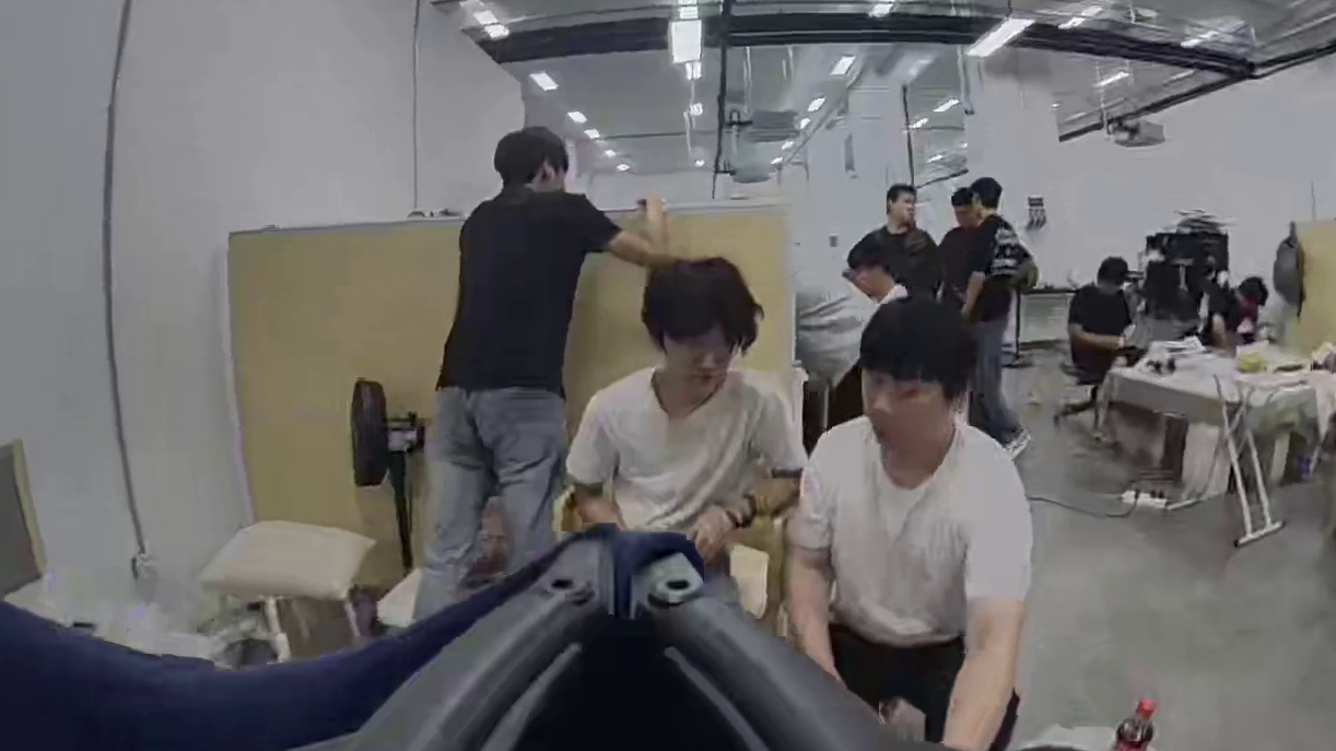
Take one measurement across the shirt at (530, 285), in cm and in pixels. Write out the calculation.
Real size ≈ 52.5 cm
Edge pixels: (515, 388), (544, 192)
Apparent size = √((544 − 515)² + (388 − 192)²) = 198 px
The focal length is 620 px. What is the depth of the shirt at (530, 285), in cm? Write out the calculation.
Depth = focal length × real size ÷ apparent size = 620 × 52.5 ÷ 198 = 164.4 cm
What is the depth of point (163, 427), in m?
1.725
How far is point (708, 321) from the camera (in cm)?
120.5
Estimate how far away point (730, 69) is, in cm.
697.9
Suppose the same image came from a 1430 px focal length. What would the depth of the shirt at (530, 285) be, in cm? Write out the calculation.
Depth = focal length × real size ÷ apparent size = 1430 × 52.5 ÷ 198 = 379.2 cm
